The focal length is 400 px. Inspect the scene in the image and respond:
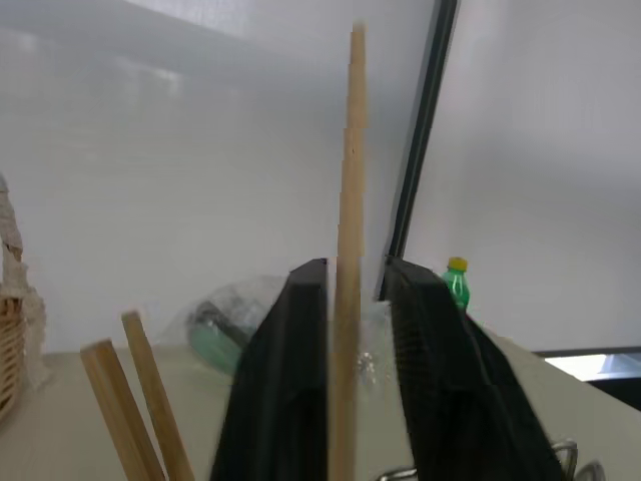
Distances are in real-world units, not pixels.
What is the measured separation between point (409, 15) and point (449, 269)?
0.537 m

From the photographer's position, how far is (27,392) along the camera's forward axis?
399 millimetres

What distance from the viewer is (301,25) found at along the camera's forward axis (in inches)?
28.70

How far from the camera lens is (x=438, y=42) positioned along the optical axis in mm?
814

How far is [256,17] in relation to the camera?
0.691 metres

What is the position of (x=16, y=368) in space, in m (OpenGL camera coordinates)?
(-0.272, -0.114, -0.350)

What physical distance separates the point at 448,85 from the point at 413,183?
8.76 inches

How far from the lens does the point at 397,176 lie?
2.975 ft

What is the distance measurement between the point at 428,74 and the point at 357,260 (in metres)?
0.846

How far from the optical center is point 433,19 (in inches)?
32.49

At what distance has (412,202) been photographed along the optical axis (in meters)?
0.921

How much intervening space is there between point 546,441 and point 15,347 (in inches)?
16.68

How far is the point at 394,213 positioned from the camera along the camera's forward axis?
934 mm

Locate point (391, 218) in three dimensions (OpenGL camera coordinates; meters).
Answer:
(0.165, 0.053, -0.936)

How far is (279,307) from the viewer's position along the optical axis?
0.074m

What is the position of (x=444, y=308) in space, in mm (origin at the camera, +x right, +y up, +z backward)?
(22, -12, -72)
